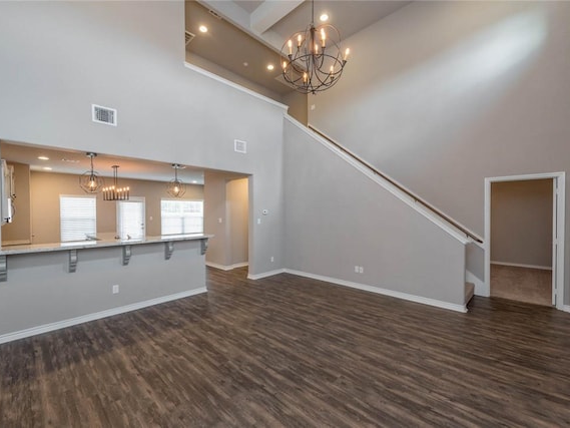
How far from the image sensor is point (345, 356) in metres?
2.80

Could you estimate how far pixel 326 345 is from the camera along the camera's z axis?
9.91 feet

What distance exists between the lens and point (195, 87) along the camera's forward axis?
4742mm

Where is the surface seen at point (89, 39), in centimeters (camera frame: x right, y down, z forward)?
(-276, -246, 351)

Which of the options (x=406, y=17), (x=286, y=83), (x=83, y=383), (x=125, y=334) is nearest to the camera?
(x=83, y=383)

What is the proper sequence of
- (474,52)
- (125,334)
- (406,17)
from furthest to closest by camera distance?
(406,17)
(474,52)
(125,334)

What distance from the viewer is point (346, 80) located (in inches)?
283

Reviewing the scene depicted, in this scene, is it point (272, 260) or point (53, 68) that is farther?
point (272, 260)

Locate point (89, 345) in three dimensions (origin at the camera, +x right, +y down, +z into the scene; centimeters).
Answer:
(-232, 156, 295)

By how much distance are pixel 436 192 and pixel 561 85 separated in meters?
2.44

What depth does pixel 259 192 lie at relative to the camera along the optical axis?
6054 millimetres

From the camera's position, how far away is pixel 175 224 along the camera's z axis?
10448mm

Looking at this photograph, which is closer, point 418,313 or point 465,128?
point 418,313

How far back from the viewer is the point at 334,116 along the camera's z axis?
24.8ft

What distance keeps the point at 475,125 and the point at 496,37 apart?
63.1 inches

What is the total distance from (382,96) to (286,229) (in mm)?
4185

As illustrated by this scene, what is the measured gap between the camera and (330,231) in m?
5.70

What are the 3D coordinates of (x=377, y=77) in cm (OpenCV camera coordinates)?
(239, -353, 657)

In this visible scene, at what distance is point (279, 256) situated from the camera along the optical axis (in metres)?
6.50

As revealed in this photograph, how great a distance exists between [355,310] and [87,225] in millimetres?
8604

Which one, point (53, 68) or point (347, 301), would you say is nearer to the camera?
point (53, 68)

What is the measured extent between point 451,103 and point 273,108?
392 centimetres

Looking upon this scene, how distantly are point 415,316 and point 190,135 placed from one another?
4.87 m
